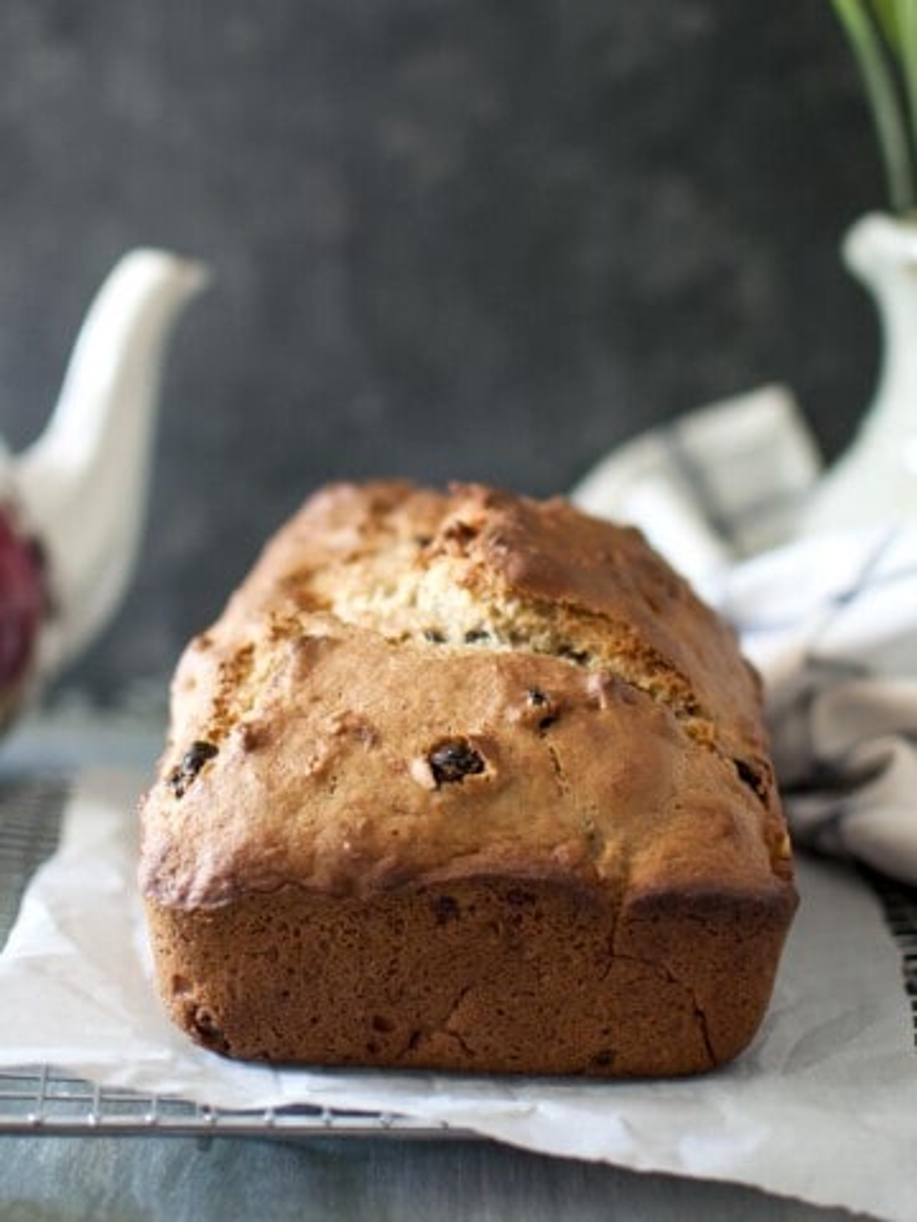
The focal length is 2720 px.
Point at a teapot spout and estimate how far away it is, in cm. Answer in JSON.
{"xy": [103, 449], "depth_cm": 68.5}
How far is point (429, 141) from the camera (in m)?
0.77
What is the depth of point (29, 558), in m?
0.66
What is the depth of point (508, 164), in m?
0.78
